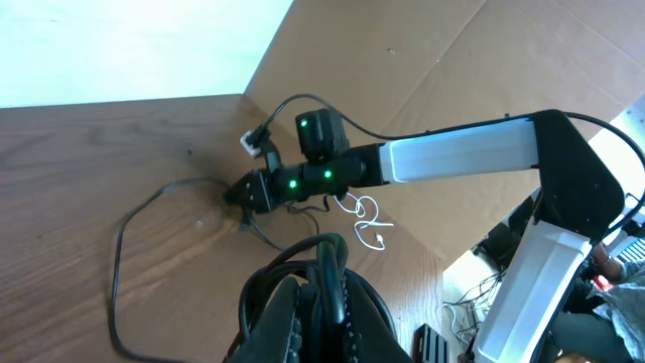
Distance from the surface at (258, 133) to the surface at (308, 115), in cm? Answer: approx. 9 centimeters
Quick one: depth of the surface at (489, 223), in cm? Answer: approx. 90 centimeters
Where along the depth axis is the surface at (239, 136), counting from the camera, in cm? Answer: approx. 82 centimeters
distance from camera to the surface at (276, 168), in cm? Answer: approx. 52 centimeters
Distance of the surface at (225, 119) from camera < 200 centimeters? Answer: yes
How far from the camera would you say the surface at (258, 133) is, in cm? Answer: approx. 52 centimeters
